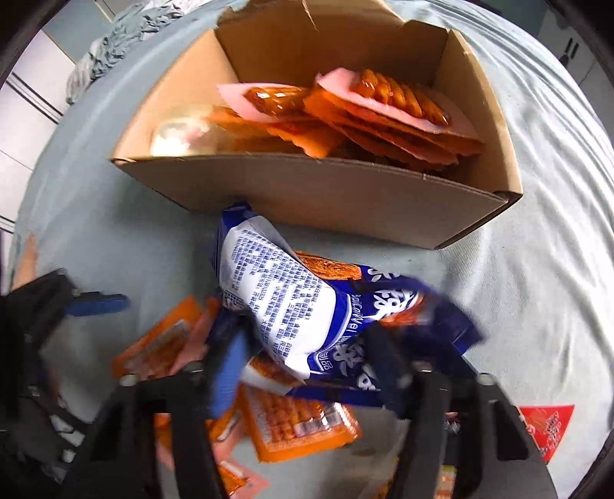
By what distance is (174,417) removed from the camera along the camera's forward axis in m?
0.047

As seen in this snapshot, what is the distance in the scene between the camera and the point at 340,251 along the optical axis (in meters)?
0.190

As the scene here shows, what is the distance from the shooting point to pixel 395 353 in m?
0.081

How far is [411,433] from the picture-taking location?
0.048 metres

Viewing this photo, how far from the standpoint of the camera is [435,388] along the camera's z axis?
0.202 feet

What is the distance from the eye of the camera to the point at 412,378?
0.227 feet

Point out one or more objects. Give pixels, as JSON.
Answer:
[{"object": "crumpled blue-and-white printed snack bag", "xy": [291, 303]}, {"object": "open brown cardboard box", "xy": [318, 192]}]

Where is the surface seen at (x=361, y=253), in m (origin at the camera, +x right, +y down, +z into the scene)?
(0.044, -0.006, 0.186)

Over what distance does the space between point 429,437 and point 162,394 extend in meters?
0.082

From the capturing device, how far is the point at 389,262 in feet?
0.596

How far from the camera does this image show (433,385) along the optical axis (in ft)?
0.207

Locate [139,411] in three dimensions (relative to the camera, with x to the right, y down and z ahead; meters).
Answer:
(-0.054, 0.048, 0.050)
